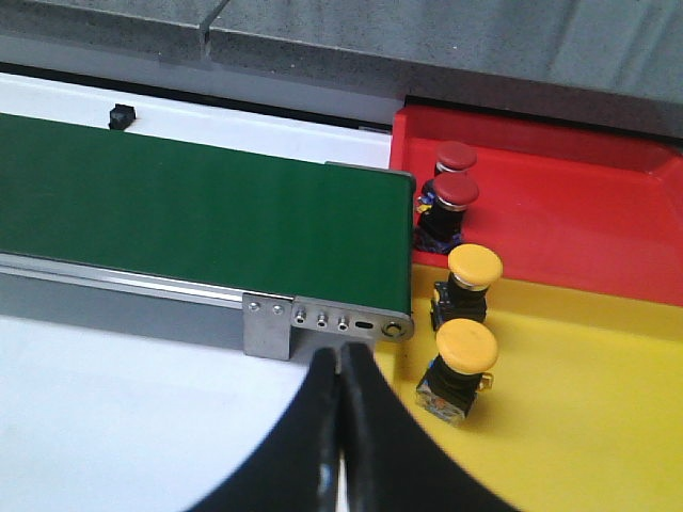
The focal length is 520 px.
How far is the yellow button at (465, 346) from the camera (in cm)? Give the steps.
Actual size: about 3.6 cm
Edges: (438, 346), (496, 346)
Size in pixels = 496 - 438 = 58 px
Depth = focal length * actual size / size in pixels = 520 * 3.6 / 58 = 32.3 cm
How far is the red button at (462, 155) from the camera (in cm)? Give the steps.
Actual size: about 3.5 cm
Edges: (437, 155), (476, 155)
Size in pixels = 476 - 437 = 39 px
Depth = focal length * actual size / size in pixels = 520 * 3.5 / 39 = 46.7 cm
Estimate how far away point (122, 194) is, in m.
0.39
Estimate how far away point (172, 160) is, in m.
0.43
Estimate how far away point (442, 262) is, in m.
0.43
